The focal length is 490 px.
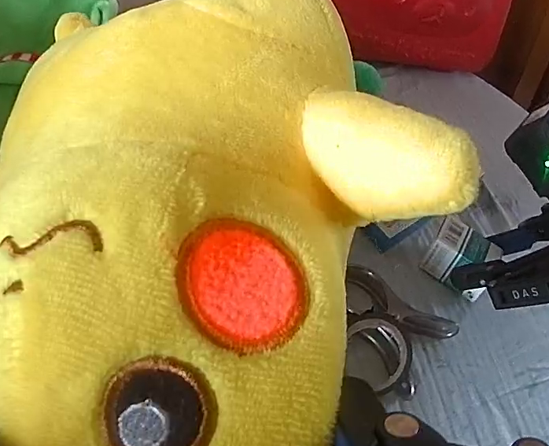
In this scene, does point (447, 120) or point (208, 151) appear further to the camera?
point (447, 120)

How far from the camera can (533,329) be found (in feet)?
1.253

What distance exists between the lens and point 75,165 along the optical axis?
0.081 metres

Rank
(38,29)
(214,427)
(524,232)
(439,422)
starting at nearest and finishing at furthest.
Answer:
(214,427) < (38,29) < (439,422) < (524,232)

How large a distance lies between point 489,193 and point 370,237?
175mm

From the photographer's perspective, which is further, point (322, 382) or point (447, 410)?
point (447, 410)

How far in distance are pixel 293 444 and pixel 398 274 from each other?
326 millimetres

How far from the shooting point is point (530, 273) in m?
0.331

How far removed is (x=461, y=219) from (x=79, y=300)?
435 millimetres

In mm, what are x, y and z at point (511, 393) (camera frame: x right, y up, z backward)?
(196, -133, -337)

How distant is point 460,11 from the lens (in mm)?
546

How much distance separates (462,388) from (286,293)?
30.9 cm

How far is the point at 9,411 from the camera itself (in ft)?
0.236

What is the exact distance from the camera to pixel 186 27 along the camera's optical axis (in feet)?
0.320

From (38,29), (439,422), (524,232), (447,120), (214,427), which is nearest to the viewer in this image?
(214,427)

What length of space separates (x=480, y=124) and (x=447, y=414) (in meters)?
0.392

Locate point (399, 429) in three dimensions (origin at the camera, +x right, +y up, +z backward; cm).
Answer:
(2.5, -3.8, -8.4)

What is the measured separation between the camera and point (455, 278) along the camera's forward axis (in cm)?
37.6

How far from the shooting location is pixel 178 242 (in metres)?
0.079

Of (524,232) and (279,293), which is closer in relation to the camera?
(279,293)

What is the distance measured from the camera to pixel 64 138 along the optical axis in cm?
8.6

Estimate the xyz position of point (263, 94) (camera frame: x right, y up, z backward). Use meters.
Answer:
(-0.002, 0.025, -0.094)
